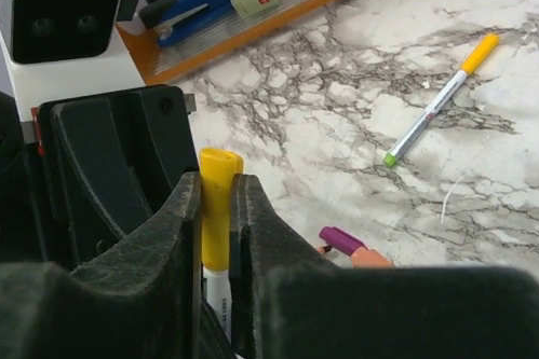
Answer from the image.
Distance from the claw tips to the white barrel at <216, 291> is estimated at thirty-eight millimetres.
